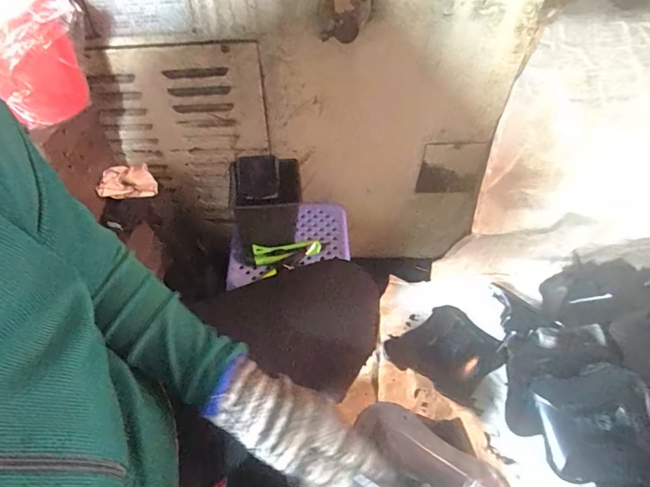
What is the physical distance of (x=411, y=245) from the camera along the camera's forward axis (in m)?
1.062

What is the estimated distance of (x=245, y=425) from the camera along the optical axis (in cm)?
34.5

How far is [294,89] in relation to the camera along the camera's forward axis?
2.537 feet

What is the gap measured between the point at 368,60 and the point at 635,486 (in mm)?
841

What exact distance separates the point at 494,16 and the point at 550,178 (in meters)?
0.376

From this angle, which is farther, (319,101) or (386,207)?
(386,207)

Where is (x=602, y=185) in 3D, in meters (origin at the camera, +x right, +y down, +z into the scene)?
(0.553, -0.111, 0.942)

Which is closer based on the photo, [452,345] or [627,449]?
[627,449]

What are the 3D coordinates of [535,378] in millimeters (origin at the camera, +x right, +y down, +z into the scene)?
(403, 265, 849)

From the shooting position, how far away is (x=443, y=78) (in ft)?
2.525

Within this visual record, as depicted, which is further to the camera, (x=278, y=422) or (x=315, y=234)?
(x=315, y=234)

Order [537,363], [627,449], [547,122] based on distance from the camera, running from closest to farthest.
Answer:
[627,449]
[537,363]
[547,122]

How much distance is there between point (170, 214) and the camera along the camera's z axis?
93.4 cm

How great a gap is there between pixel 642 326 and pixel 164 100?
991 millimetres

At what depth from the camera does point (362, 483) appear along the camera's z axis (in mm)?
357

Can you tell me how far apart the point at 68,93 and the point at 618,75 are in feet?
3.419

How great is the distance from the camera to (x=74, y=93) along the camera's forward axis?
623mm

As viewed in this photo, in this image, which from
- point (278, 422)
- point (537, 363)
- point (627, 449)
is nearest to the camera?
point (278, 422)

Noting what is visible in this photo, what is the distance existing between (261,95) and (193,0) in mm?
176

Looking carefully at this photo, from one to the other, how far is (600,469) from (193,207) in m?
0.933

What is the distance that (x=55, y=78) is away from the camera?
0.594 metres

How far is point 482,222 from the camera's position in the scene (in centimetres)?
94.3

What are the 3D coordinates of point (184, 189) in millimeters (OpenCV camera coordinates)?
(-311, -116, 911)
